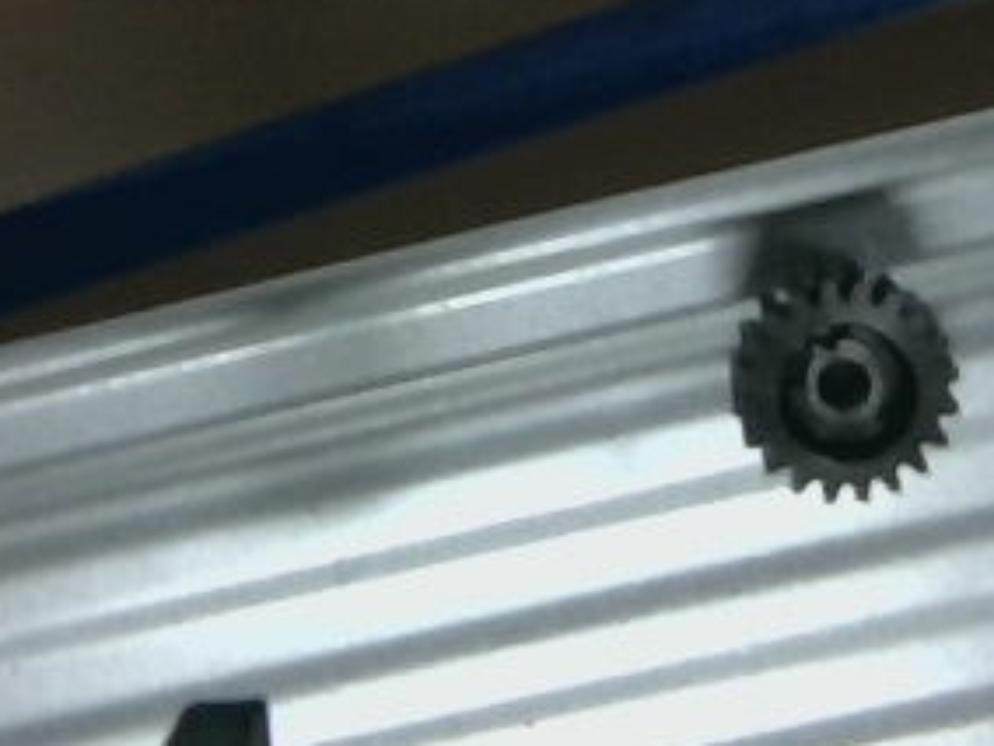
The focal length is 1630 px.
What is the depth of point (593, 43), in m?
0.160
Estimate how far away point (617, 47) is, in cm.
16.0
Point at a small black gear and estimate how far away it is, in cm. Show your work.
Location: (845, 369)
Edges: (803, 276), (879, 480)
Apparent size = sqrt((879 - 803)^2 + (480 - 276)^2) = 218 px
Actual size ≈ 2.0 cm
Depth = focal length * actual size / apparent size = 1630 * 2.0 / 218 = 15.0 cm
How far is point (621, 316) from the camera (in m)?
0.164
